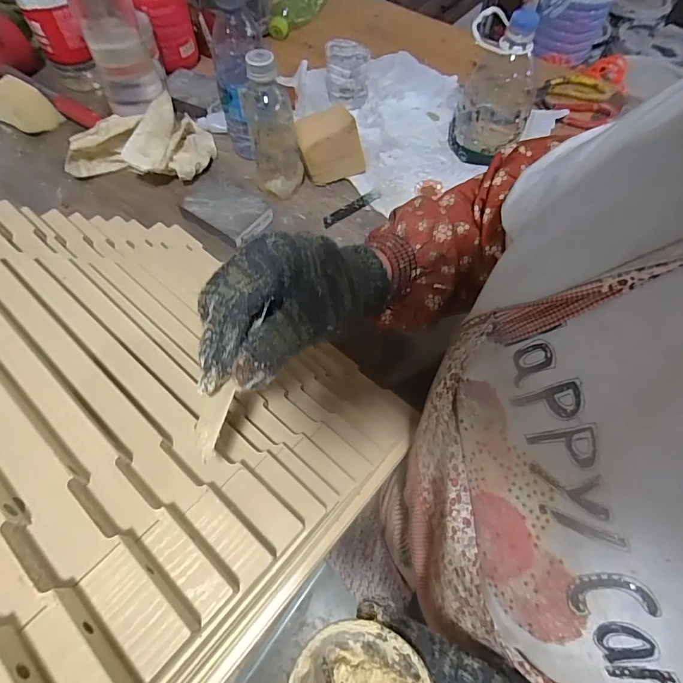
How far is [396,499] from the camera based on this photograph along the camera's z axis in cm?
44.5

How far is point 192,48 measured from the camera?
2.216ft

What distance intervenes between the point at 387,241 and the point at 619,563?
0.222 meters

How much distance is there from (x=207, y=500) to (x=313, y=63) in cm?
75.5

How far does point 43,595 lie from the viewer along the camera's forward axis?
16.4 centimetres

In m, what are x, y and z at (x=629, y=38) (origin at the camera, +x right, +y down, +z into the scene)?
(1.073, -1.131, 1.571)

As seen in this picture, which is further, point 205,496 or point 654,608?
point 205,496

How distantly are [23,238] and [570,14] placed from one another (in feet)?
5.399

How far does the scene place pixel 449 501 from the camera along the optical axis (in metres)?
0.258

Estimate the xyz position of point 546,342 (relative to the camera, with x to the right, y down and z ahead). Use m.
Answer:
(0.108, 0.000, 0.222)

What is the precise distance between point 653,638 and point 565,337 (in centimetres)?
13.3

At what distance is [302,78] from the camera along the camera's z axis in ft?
2.187

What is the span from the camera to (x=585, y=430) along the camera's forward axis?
200 mm

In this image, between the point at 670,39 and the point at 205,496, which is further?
the point at 670,39

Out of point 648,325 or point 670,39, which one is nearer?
point 648,325

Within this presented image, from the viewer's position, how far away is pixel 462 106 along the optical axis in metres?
0.569

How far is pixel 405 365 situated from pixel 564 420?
0.247 meters

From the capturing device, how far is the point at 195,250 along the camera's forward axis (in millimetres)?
491

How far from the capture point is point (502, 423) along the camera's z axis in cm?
23.4

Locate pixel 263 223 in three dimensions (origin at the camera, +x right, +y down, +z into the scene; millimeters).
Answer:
(-97, -148, 526)

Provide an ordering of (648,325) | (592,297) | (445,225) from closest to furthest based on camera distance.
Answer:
(648,325) → (592,297) → (445,225)

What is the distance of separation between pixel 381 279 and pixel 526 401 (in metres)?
0.113

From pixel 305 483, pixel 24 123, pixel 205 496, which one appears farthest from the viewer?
pixel 24 123
